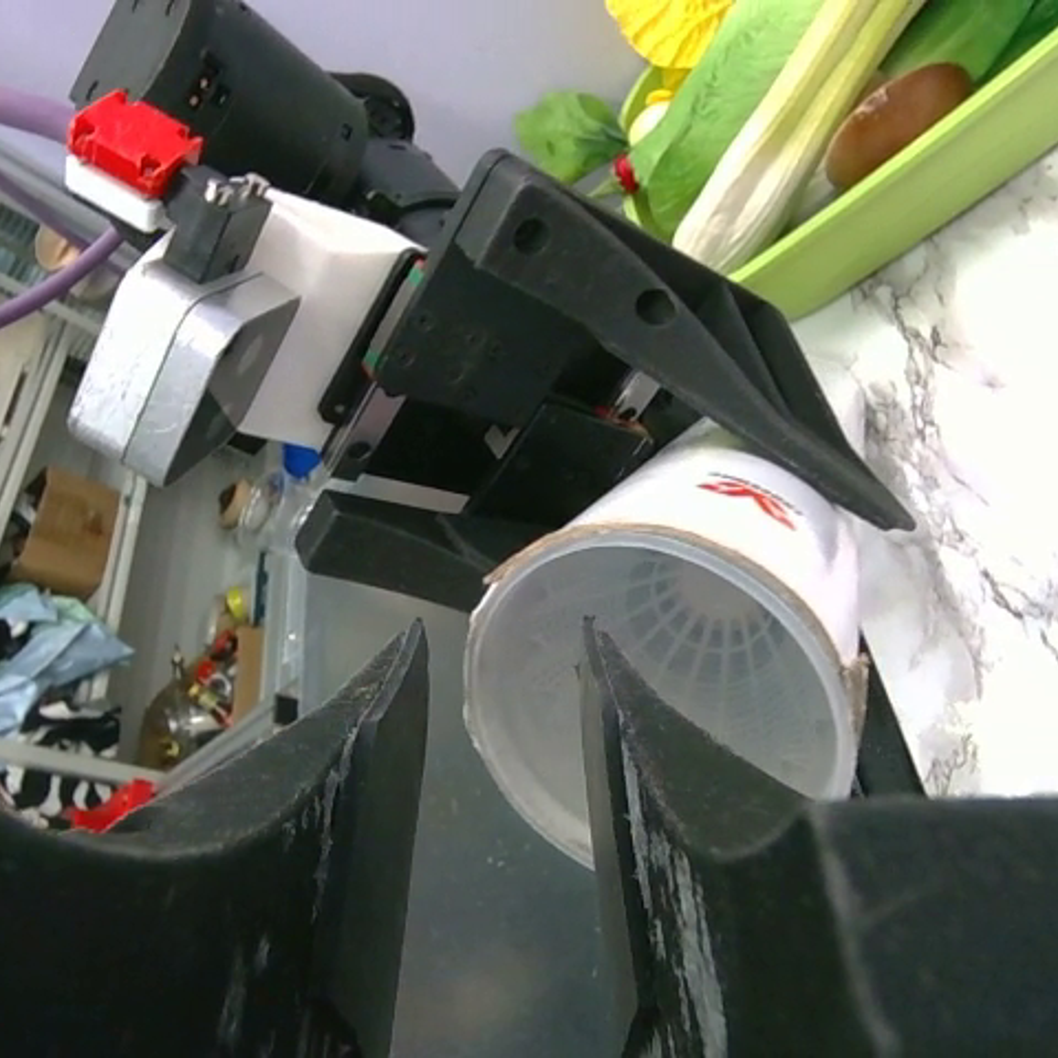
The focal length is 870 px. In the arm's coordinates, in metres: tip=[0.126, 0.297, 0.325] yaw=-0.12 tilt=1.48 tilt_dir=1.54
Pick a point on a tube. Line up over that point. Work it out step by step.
Tube: at (765, 552)
Where the gripper would land: (503, 647)
Error right in the picture: about 0.041 m
Error up in the picture: about 0.010 m
Picture right, in the arm's axes = (cos(yaw), sin(yaw)) = (cos(-0.12), sin(-0.12)) = (0.993, -0.120)
Picture up, in the arm's axes = (-sin(yaw), cos(yaw)) = (0.120, 0.993)
Move = error right * picture right + error up * picture up = 0.041 * (0.993, -0.120) + 0.010 * (0.120, 0.993) = (0.042, 0.005) m
Target = tip + move = (0.126, 0.297) + (0.042, 0.005) = (0.168, 0.302) m
Distance to move = sqrt(0.042^2 + 0.005^2) = 0.042 m
Lined up before moving (within 0.02 m)? 0.042 >= 0.02, so no
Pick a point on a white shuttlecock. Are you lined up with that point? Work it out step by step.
White shuttlecock: at (732, 640)
Where the gripper would land: (503, 647)
Error right in the picture: about 0.006 m
Error up in the picture: about 0.022 m
Picture right, in the arm's axes = (cos(yaw), sin(yaw)) = (cos(-0.12), sin(-0.12)) = (0.993, -0.120)
Picture up, in the arm's axes = (-sin(yaw), cos(yaw)) = (0.120, 0.993)
Move = error right * picture right + error up * picture up = 0.006 * (0.993, -0.120) + 0.022 * (0.120, 0.993) = (0.009, 0.021) m
Target = tip + move = (0.126, 0.297) + (0.009, 0.021) = (0.135, 0.318) m
Distance to move = sqrt(0.009^2 + 0.021^2) = 0.023 m
Lined up (within 0.02 m)? 0.023 >= 0.02, so no
